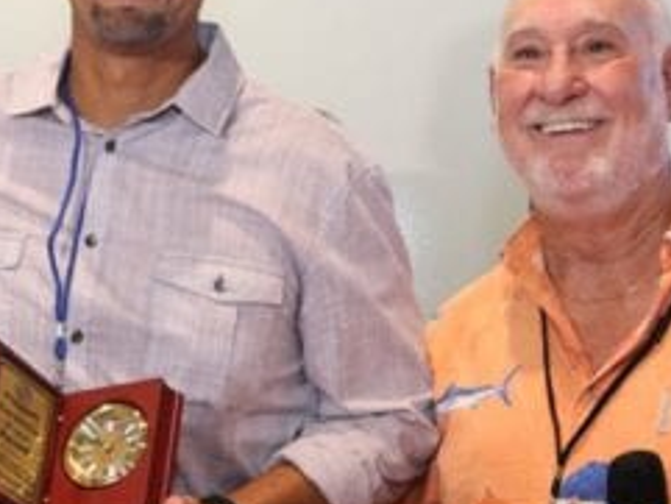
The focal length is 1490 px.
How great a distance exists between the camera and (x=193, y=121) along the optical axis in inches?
69.5

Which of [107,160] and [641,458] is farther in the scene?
[107,160]

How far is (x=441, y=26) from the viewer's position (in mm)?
3655

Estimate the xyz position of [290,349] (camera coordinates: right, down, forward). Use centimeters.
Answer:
(-5, 11, 176)

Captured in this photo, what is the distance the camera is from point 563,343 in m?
1.77

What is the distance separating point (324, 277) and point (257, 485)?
0.27 m

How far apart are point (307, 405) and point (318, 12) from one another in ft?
6.60

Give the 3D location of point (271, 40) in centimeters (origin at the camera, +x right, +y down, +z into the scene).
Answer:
(-16, -51, 367)

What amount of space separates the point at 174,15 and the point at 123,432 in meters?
0.54

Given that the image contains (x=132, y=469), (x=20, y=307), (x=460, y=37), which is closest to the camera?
(x=132, y=469)

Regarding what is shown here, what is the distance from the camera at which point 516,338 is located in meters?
1.82

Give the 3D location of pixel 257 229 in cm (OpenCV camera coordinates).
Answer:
(-9, -3, 174)

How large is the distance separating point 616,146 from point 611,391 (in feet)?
0.93

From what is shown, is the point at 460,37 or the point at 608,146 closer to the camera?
the point at 608,146

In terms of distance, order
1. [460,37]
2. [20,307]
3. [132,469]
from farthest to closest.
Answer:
[460,37] → [20,307] → [132,469]

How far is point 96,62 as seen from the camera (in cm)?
180

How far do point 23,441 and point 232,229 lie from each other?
1.31ft

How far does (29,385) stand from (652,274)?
753mm

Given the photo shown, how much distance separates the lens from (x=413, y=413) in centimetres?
179

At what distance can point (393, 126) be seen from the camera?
3.66 m

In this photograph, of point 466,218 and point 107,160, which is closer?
point 107,160

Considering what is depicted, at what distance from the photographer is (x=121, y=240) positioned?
5.60 feet

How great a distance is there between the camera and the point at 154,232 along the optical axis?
5.65 ft
